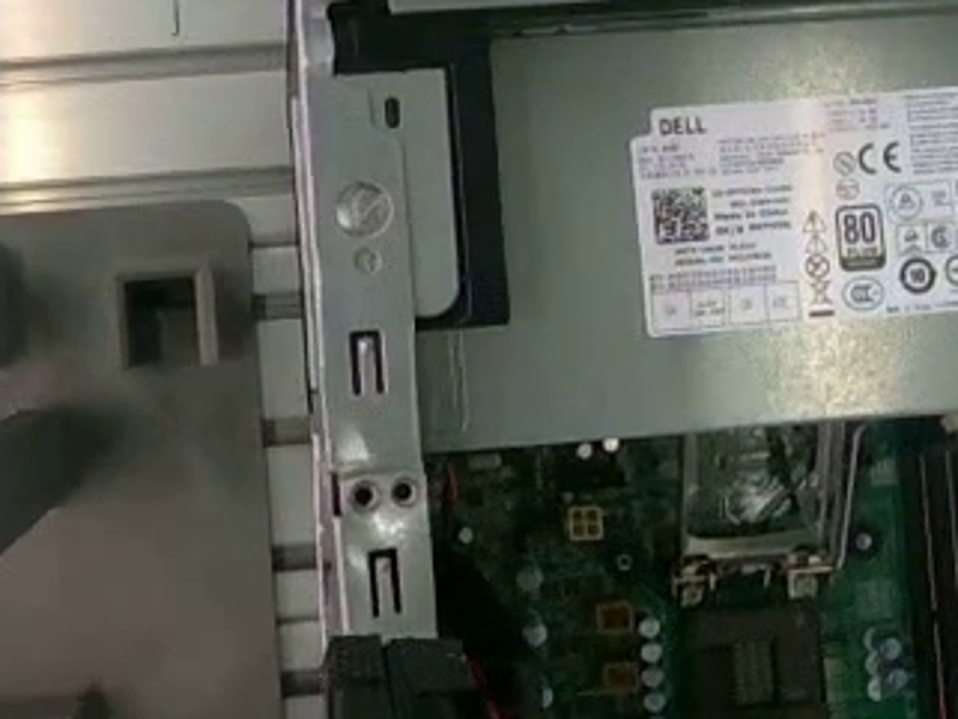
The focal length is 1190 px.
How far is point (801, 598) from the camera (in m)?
0.359
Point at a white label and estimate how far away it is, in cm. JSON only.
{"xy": [834, 207], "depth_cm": 22.2}
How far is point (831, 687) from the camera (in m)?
0.359
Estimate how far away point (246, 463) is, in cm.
36.9
